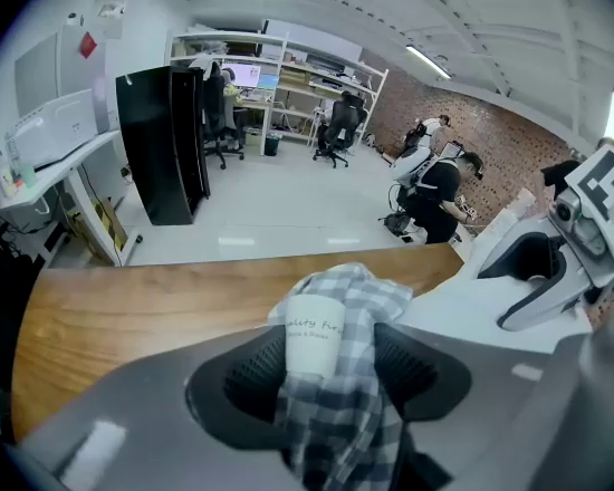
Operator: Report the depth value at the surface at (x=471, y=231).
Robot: 234.5 cm.
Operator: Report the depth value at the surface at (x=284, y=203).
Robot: 156.5 cm.
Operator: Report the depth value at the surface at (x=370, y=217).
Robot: 173.8 cm.
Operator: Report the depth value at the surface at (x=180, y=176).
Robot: 89.0 cm.
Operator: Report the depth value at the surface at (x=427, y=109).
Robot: 309.1 cm.
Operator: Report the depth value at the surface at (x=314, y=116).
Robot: 255.8 cm.
